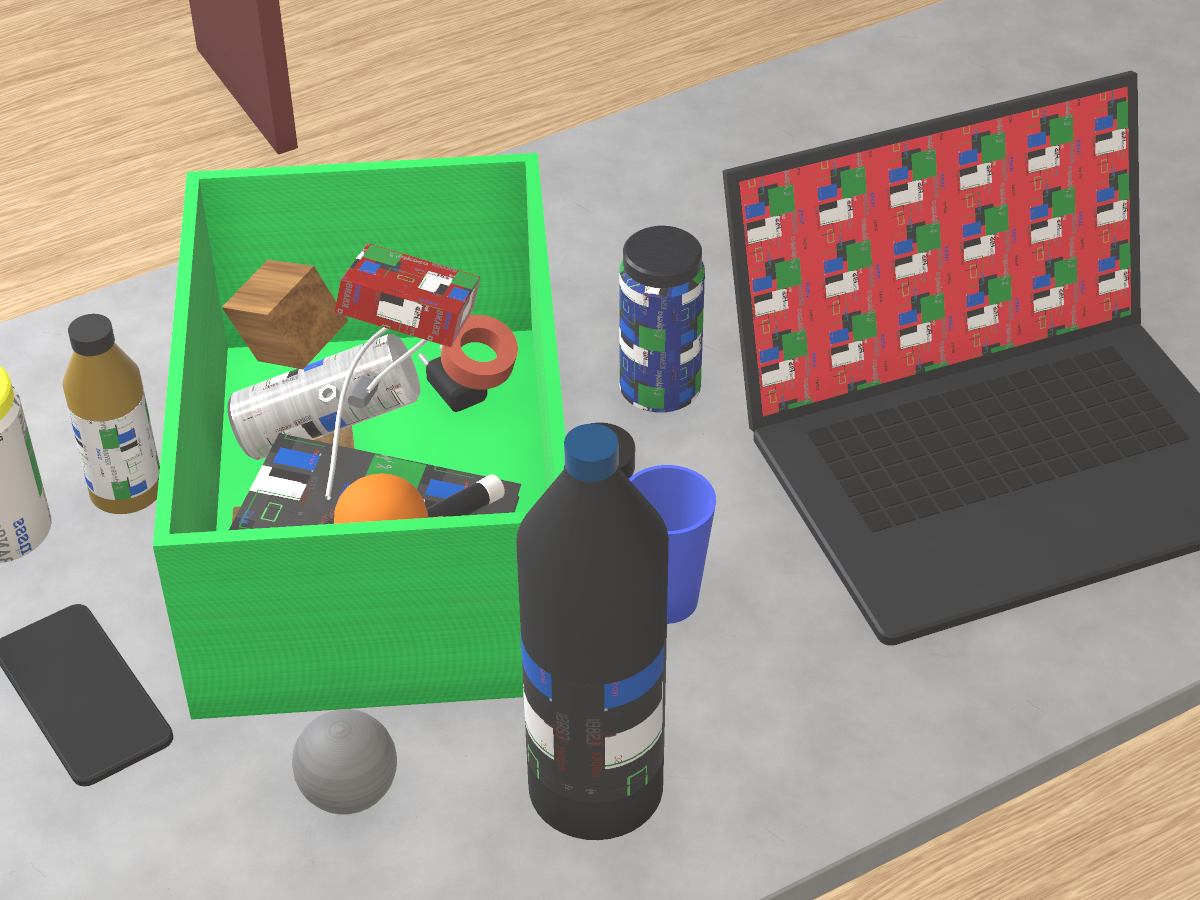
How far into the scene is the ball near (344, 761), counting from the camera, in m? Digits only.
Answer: 1.36
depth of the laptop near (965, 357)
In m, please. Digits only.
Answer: 1.67
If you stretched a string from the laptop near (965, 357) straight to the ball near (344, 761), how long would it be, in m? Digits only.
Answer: 0.61
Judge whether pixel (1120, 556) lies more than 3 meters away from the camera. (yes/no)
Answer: No.
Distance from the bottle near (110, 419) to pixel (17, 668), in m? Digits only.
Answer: 0.18
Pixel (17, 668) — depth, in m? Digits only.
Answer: 1.48
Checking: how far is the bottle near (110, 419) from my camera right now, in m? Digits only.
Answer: 1.53
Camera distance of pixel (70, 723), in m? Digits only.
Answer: 1.44
